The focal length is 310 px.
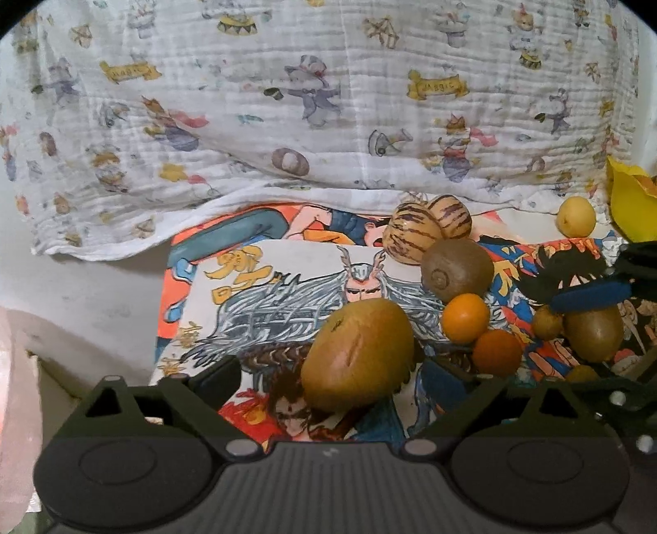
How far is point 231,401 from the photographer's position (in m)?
0.16

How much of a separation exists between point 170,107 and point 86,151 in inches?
4.69

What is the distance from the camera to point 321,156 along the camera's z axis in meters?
0.28

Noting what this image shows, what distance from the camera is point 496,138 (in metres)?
0.28

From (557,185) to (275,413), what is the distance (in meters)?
0.47

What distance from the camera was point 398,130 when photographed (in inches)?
10.68

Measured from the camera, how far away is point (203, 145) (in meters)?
0.27

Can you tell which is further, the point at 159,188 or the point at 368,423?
the point at 159,188

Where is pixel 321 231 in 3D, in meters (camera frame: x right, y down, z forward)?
(-0.009, -0.051, 0.288)

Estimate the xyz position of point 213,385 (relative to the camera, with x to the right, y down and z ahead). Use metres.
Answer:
(-0.047, 0.040, 0.110)

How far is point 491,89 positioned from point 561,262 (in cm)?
20.1

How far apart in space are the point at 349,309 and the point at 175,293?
0.514 feet

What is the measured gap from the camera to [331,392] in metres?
0.14

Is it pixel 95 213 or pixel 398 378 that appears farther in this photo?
pixel 95 213

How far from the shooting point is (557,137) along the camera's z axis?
0.926ft

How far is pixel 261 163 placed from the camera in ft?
0.93

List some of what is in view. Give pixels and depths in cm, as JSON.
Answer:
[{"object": "large brown-green oval kiwi", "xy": [357, 353], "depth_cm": 14.4}, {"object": "bright comic-print cloth", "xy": [288, 263], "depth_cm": 25.5}, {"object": "white cartoon-print blanket", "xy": [288, 103], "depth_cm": 24.9}]

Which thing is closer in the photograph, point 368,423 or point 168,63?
point 368,423
